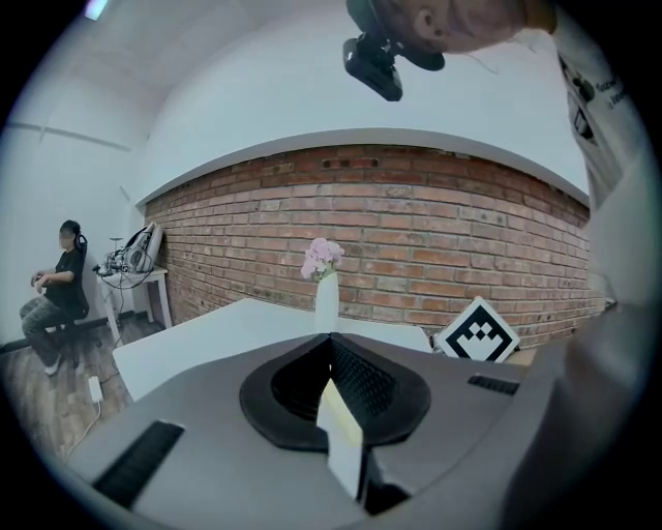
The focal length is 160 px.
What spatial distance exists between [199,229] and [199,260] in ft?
0.650

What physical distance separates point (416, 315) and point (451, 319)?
0.149 m

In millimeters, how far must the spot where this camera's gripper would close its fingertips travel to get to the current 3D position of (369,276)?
485

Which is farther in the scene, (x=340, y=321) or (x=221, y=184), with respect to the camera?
(x=221, y=184)

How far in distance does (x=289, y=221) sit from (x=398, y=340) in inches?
24.29

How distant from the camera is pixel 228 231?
73.9cm

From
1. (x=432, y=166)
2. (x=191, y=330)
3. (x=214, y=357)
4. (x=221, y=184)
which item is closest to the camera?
(x=214, y=357)

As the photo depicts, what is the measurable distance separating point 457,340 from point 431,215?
0.519 metres

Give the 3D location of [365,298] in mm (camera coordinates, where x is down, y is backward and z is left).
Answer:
(141, -583, -138)

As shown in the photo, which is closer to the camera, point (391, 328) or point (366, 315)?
point (391, 328)

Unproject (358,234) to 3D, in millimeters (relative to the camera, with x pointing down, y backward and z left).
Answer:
(-104, -575, -107)

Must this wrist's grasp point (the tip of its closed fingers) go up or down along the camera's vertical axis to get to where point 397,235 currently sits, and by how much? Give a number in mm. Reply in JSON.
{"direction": "up", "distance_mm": 151}

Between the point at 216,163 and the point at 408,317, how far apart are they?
1.124 meters

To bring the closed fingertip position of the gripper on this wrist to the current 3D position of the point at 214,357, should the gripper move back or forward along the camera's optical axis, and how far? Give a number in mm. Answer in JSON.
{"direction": "forward", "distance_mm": 188}

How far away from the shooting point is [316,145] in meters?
0.527

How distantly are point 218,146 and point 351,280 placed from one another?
0.880 meters

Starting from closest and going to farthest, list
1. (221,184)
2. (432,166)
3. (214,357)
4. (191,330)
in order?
(214,357) < (191,330) < (432,166) < (221,184)

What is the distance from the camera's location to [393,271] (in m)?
0.550

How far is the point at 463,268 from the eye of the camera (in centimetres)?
47.8

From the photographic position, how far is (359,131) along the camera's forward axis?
1.389 feet

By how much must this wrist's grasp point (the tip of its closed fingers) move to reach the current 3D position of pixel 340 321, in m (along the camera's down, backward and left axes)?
(0.175, -0.466, -0.034)

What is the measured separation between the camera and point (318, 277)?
46.2 cm

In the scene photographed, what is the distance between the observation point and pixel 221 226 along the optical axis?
0.750 metres

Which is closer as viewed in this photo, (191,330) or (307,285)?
(191,330)

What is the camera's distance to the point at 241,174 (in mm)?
693

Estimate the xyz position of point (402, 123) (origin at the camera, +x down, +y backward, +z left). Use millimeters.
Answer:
(-435, -367, -229)

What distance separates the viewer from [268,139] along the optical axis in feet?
1.588
